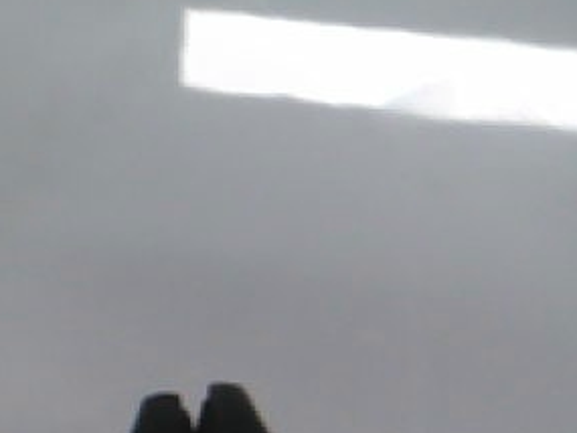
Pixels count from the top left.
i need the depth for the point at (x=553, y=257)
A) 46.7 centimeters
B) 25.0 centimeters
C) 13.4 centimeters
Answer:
B
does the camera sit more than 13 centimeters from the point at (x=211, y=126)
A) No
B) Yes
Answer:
B
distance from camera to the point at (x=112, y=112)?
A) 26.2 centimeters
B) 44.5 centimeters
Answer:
A
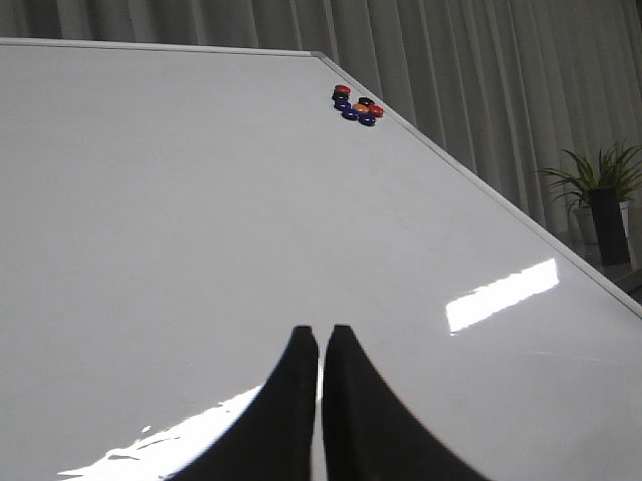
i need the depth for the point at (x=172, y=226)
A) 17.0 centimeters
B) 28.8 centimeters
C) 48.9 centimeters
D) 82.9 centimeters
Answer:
C
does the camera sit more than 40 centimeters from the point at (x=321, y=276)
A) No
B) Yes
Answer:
B
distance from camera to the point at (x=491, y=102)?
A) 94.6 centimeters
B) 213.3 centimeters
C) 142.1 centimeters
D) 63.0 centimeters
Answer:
B
